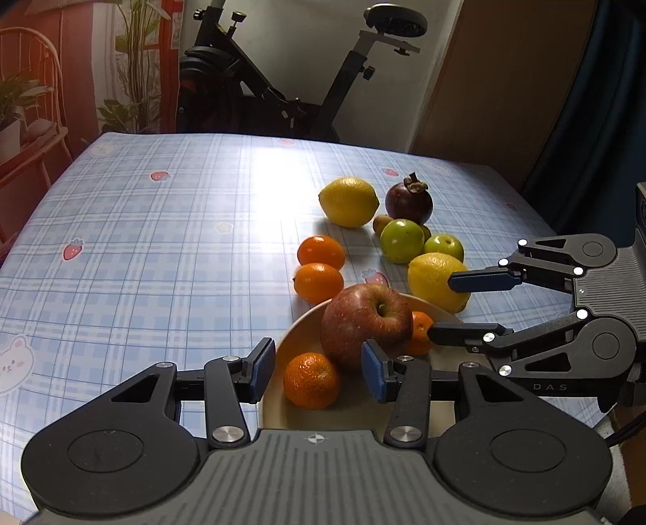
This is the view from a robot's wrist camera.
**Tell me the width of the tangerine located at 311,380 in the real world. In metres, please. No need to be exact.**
around 0.04 metres

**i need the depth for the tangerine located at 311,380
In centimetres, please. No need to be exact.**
around 18 centimetres

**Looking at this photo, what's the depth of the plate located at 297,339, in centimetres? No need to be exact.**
around 20 centimetres

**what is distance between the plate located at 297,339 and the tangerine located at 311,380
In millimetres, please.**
around 36 millimetres

